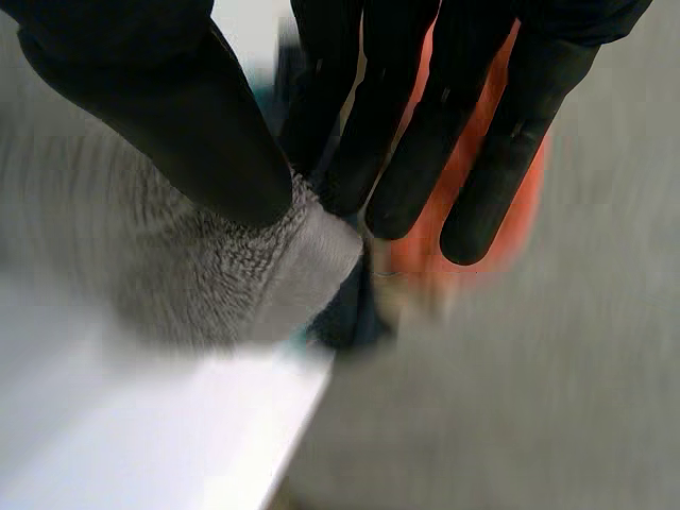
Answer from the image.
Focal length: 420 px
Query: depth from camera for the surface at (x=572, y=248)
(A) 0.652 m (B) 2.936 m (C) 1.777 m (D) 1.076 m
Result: A
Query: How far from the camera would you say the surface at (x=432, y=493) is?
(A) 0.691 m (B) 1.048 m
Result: B
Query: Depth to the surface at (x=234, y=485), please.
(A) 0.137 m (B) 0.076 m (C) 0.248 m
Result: C
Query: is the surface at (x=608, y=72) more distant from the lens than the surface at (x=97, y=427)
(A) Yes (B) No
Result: A
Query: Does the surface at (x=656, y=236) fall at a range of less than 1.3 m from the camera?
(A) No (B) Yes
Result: B
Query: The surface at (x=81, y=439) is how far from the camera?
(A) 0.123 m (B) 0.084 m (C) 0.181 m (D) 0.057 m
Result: C
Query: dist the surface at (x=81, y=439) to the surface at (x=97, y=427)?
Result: 0.008 m
